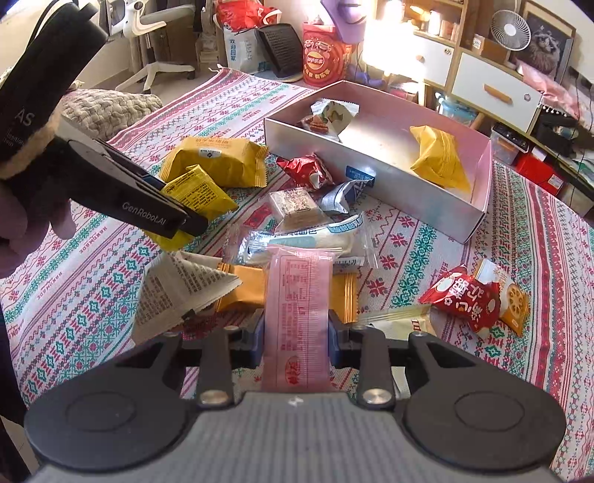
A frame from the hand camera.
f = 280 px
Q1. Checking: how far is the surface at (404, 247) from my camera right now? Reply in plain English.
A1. In camera coordinates, the surface at (404, 247) has a depth of 23.4 cm.

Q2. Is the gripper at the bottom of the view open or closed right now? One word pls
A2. Closed

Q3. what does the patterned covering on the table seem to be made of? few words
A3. Woven or printed fabric

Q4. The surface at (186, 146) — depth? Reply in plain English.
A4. The depth of the surface at (186, 146) is 25.2 cm.

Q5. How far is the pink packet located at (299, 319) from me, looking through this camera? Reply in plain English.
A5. The pink packet located at (299, 319) is at a depth of 12.5 cm.

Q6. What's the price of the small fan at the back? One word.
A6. Unknown

